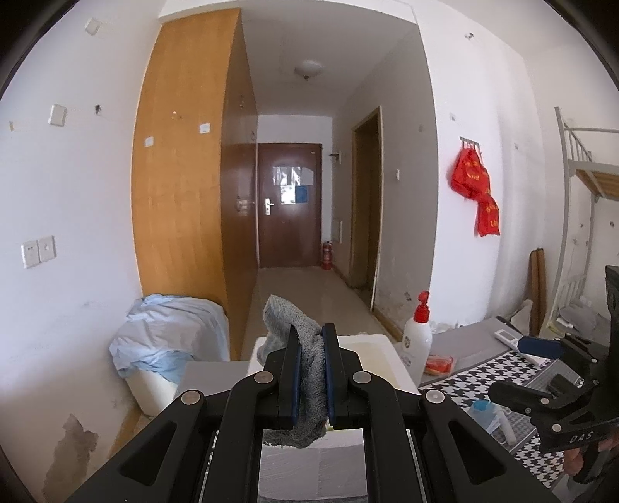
The depth of the spot at (132,395) is 900mm.
In camera coordinates, the spot at (279,167) has a depth of 3483mm.
The camera is separated from the spot at (173,214) by 1157mm.
